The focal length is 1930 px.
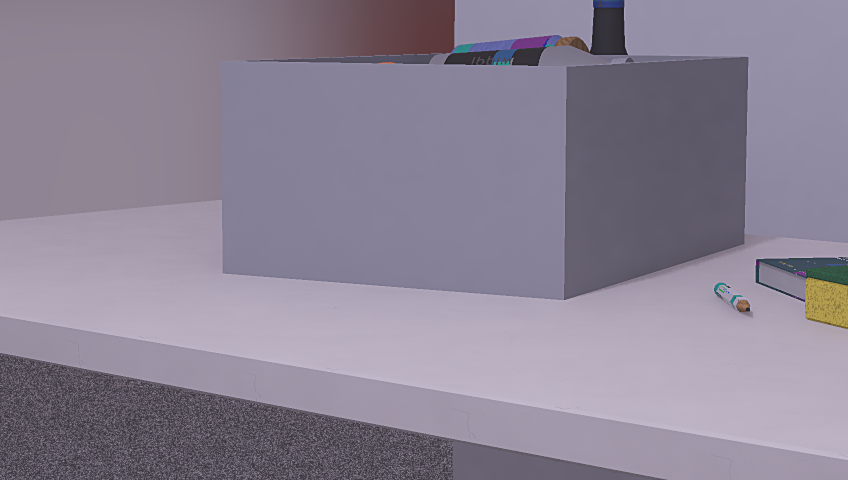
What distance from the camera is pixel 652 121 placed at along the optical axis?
1.54m

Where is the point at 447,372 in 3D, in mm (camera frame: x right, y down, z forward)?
(14, 77, 1126)

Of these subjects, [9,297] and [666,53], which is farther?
[666,53]

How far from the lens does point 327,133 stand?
149.3 centimetres

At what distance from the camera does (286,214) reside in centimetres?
151.8

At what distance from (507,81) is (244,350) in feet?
1.09

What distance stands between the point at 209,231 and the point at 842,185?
72.0 centimetres

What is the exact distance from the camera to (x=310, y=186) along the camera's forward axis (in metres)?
1.50

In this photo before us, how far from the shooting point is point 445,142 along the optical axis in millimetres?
1445

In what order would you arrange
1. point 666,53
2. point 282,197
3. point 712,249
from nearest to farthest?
point 282,197 → point 712,249 → point 666,53

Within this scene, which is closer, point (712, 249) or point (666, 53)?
point (712, 249)

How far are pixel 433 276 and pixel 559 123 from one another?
0.515 ft

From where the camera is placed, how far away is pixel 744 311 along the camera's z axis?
1.34m

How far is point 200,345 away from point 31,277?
35.7cm

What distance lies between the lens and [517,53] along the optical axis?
161.9cm

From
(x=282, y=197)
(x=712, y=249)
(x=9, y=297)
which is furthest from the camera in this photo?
(x=712, y=249)

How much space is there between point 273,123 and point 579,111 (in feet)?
0.83

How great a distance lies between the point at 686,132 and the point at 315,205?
32.9 centimetres

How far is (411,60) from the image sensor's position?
1791 millimetres

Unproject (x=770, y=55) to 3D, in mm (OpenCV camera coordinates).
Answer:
(389, -207, 2169)

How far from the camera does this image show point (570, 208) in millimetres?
1412

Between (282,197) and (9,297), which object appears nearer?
(9,297)

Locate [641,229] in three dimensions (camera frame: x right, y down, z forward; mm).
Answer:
(173, -8, 1537)
